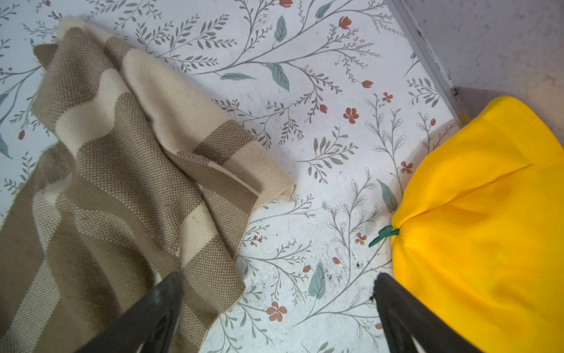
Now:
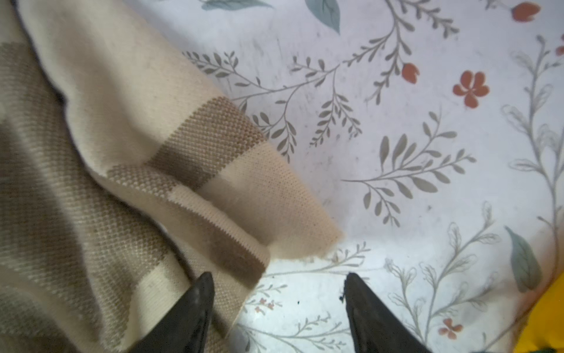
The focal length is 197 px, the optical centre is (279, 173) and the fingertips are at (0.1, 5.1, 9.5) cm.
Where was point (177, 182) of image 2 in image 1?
[210, 160]
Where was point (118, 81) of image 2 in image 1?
[175, 112]
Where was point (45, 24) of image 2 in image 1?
[143, 85]
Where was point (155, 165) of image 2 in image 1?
[197, 152]
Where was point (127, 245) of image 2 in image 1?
[186, 190]
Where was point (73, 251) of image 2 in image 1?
[151, 196]
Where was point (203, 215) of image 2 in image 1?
[226, 173]
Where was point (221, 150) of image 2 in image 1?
[233, 144]
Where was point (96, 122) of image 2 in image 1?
[168, 130]
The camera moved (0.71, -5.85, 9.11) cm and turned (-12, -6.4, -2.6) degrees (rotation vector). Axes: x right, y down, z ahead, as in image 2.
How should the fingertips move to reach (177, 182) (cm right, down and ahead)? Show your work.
In image 1: (210, 160)
Lens distortion: small
Corrected for the turn = (210, 160) rotated by (12, 6.4, 2.6) degrees = (233, 116)
Parallax in y = 116 - 182 = -66 px
Pixels from centre = 116 - 173 = -57 px
Depth = (focal length * move down - pixels from centre * move ahead) / parallax = (197 * (-5.85) - (-57) * 9.11) / (-66) = (-1152.45 - (-519.27)) / (-66) = -633.18 / (-66) = 9.6 cm
Right of the camera = (x - centre x) * depth / focal length = (177 - 279) * 9.6 / 197 = -5.0 cm
Down from the camera = (y - centre y) * depth / focal length = (182 - 173) * 9.6 / 197 = 0.4 cm
From the fingertips = (right, down, depth) - fingertips = (-5.0, 0.4, 9.6) - (0.1, 5.1, 9.5) = (-5.1, -4.7, 0.1) cm
Would closing now pinch that exact spot? no
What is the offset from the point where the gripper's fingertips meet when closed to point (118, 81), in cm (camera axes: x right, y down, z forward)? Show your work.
In image 1: (175, 112)
Lens distortion: small
Corrected for the turn = (175, 112) rotated by (12, 6.4, 2.6) degrees = (197, 63)
Parallax in x = 197 - 118 = 79 px
Pixels from centre = 197 - 279 = -82 px
Depth = (focal length * move right - pixels from centre * move ahead) / parallax = (197 * 0.71 - (-82) * 9.11) / 79 = (139.87 - (-747.02)) / 79 = 886.89 / 79 = 11.2 cm
Right of the camera: about -9.2 cm
Down from the camera: about -4.9 cm
From the fingertips = (right, down, depth) - fingertips = (-9.2, -4.9, 11.2) - (0.1, 5.1, 9.5) = (-9.3, -10.0, 1.7) cm
Would closing now pinch that exact spot? no
